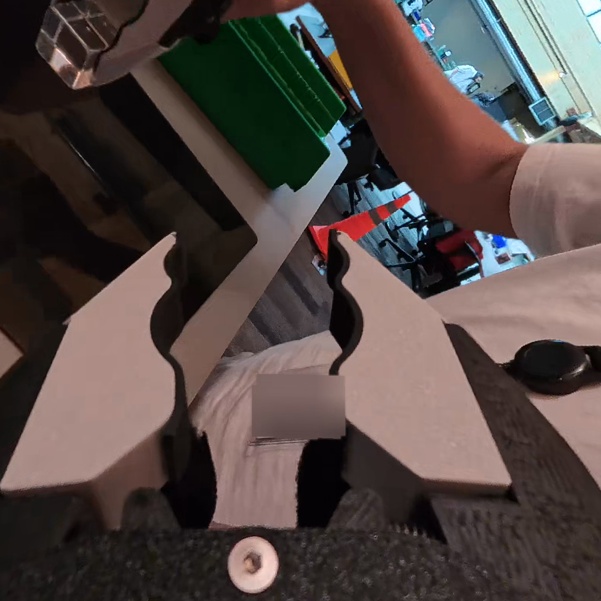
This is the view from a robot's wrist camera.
How far is the white bench located at column 282, row 221 beyond the black badge reel located at column 549, row 365 as seen from the camera?
[a] 47 centimetres [b] 71 centimetres [c] 32 centimetres
-> c
Kindly provide the distance between the point at column 455, row 139 and the black badge reel located at column 549, row 365.
[a] 66 centimetres [b] 115 centimetres [c] 22 centimetres [d] 38 centimetres
-> c
the point at column 388, row 292 further from lens than the point at column 287, row 81
[a] Yes [b] No
-> b
Can you tell if the point at column 557, row 350 is closer to the camera than the point at column 455, row 139?
[a] Yes [b] No
-> a
What is the depth value of the point at column 248, row 271?
[a] 9 centimetres [b] 26 centimetres [c] 45 centimetres [d] 15 centimetres
-> c
Which is at less depth: the point at column 409, row 226 or the point at column 507, row 554?
[a] the point at column 507, row 554 [b] the point at column 409, row 226
-> a
Give an estimate of the distance between the point at column 557, row 350 and the white bench located at column 282, row 221.
[a] 38 centimetres [b] 74 centimetres [c] 143 centimetres [d] 19 centimetres
-> a
